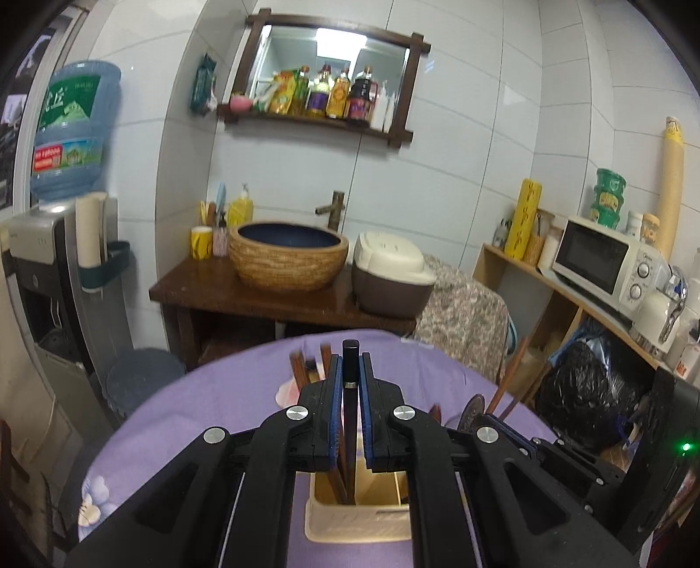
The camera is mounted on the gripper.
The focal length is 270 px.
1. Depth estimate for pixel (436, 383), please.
In this image, the depth of pixel (436, 383) is roughly 49.8 centimetres.
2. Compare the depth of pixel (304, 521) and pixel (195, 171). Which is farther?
Of the two, pixel (304, 521) and pixel (195, 171), the farther is pixel (195, 171).
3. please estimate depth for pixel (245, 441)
From the lens, pixel (245, 441) is about 7.0 centimetres away.
